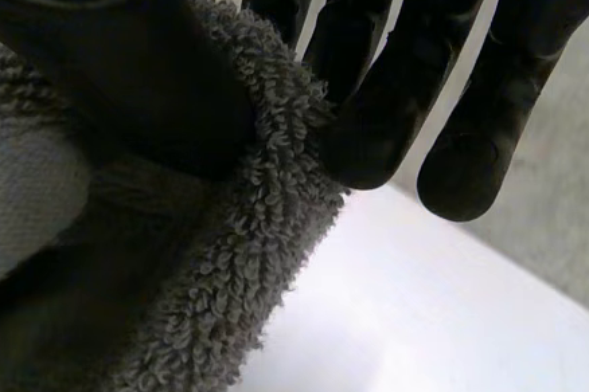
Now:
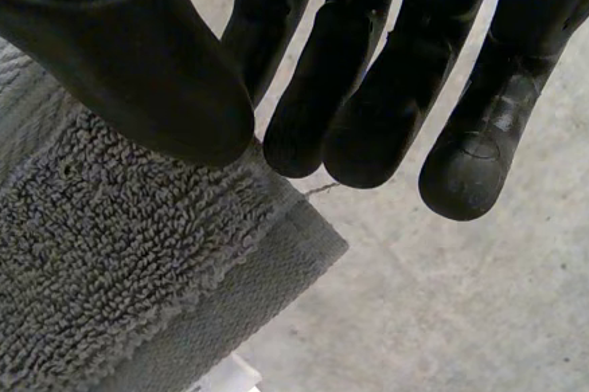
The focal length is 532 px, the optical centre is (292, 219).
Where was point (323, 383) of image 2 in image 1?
[577, 217]
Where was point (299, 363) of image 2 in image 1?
[537, 200]
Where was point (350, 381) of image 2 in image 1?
out of view
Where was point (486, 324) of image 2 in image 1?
out of view
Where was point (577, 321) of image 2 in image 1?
out of view
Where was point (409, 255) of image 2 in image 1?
out of view
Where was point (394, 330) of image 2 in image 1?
out of view
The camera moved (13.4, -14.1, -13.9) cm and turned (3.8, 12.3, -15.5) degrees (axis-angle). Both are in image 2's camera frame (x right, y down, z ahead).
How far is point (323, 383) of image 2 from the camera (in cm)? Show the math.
Same point in image 1: (577, 217)
Lens distortion: small
Corrected for the turn = (577, 217) rotated by (-3.8, -12.3, 15.5) degrees = (432, 307)
Disparity in x = 432 − 323 = 109 px
Pixels from centre = 432 − 292 = 140 px
Depth = (focal length × move right − pixels from centre × move ahead) ÷ disparity = (532 × 13.4 − 140 × (-13.9)) ÷ 109 = (7128.8 − (-1946)) ÷ 109 = 9074.8 ÷ 109 = 83.3 cm
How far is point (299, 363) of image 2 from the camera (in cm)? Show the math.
Same point in image 1: (537, 200)
Lens distortion: small
Corrected for the turn = (537, 200) rotated by (-3.8, -12.3, 15.5) degrees = (403, 282)
Disparity in x = 403 − 299 = 104 px
Pixels from centre = 403 − 292 = 111 px
Depth = (focal length × move right − pixels from centre × move ahead) ÷ disparity = (532 × 13.4 − 111 × (-13.9)) ÷ 104 = (7128.8 − (-1542.9)) ÷ 104 = 8671.7 ÷ 104 = 83.4 cm
